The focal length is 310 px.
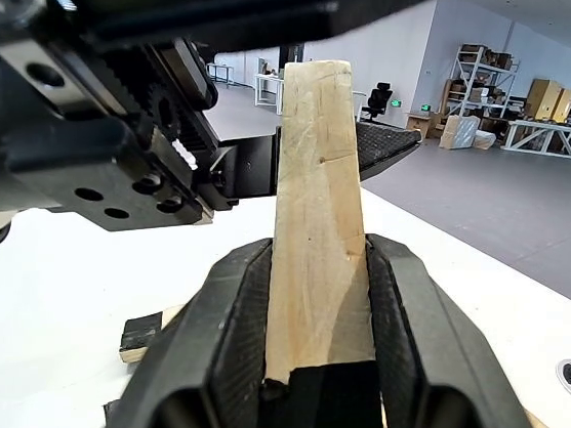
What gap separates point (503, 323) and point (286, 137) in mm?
330

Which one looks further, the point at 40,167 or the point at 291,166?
the point at 291,166

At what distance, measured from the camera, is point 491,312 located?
323 millimetres

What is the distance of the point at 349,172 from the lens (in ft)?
0.36

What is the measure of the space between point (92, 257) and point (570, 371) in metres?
0.50

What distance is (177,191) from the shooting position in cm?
11.0

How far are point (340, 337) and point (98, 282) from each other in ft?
1.08

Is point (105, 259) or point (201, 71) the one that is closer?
point (201, 71)

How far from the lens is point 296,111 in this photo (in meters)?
0.13

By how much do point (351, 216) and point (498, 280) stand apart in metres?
0.39

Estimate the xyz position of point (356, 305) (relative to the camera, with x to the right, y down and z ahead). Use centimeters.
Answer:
(2.0, 2.6, 8.7)

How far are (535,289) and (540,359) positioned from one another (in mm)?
138

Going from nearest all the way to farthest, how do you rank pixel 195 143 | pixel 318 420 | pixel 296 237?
1. pixel 318 420
2. pixel 296 237
3. pixel 195 143

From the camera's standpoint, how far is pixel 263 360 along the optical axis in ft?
0.27

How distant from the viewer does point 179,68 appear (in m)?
0.12

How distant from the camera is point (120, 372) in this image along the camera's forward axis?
9.40 inches

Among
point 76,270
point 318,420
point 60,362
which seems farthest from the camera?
point 76,270

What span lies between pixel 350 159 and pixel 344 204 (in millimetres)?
19

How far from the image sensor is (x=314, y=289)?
9.1 cm

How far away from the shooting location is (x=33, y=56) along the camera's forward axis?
0.241 ft

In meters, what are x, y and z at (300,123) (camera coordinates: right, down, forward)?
(0.006, -0.035, 0.124)

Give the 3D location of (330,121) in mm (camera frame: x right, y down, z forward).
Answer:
(18, -36, 122)

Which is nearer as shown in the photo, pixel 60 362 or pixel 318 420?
pixel 318 420
